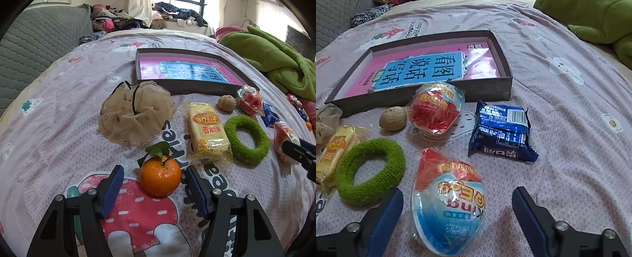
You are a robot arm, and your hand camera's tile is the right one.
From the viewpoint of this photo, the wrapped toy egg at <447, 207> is 3.7 inches away.
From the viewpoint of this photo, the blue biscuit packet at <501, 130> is 6.8 inches away.
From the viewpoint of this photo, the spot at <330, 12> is 27.8 inches away.
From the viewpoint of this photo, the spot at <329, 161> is 5.8 inches away.
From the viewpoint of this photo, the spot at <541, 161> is 6.7 inches away.
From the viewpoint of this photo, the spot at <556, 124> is 8.0 inches away.
